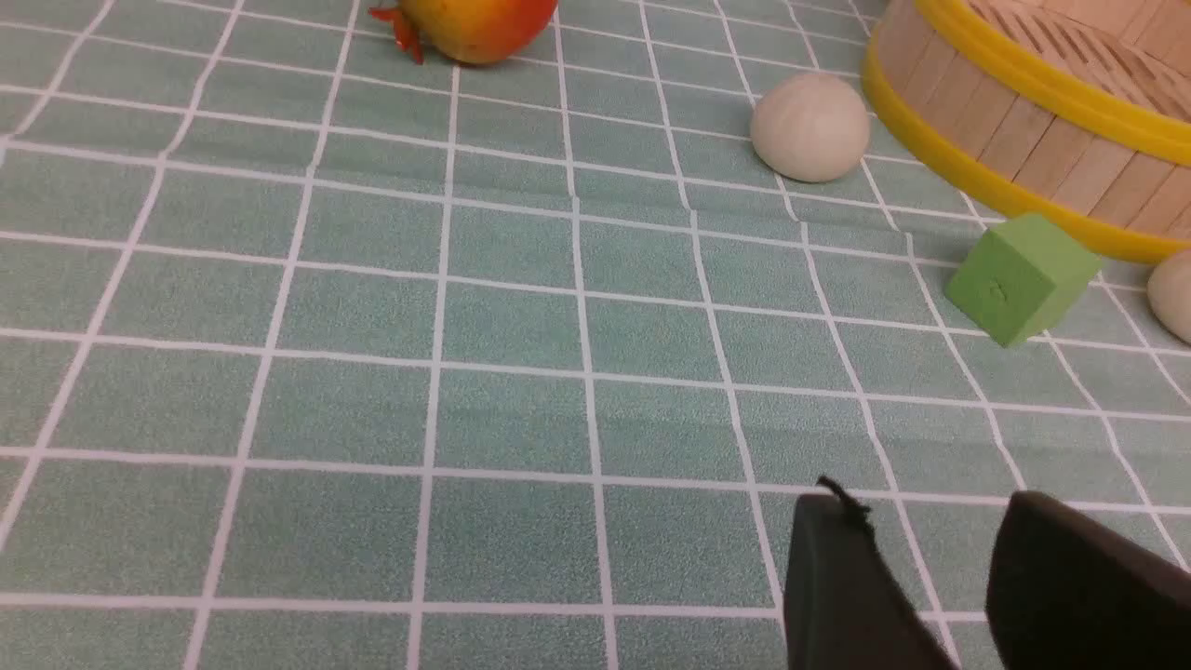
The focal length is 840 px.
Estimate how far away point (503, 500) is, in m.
0.230
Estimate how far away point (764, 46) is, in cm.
45.9
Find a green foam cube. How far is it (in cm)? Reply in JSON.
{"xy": [1020, 276], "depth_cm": 31.3}
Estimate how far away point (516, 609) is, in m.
0.210
